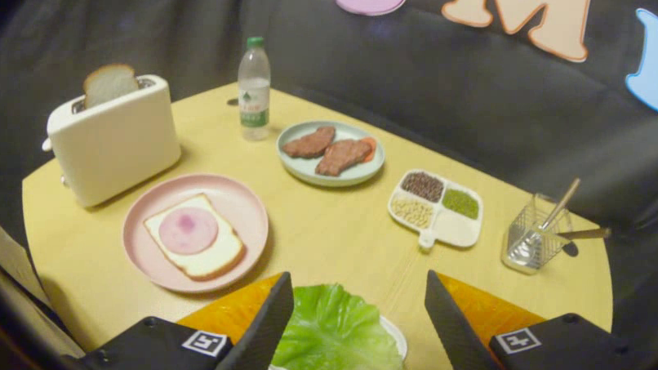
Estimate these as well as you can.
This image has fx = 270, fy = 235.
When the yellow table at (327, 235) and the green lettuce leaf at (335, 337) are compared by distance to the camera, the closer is the green lettuce leaf.
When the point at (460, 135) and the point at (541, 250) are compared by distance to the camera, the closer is the point at (541, 250).
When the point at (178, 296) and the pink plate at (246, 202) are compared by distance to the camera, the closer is the point at (178, 296).
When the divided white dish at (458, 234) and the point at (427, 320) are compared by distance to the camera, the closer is the point at (427, 320).
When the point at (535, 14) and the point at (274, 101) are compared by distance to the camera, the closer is the point at (535, 14).
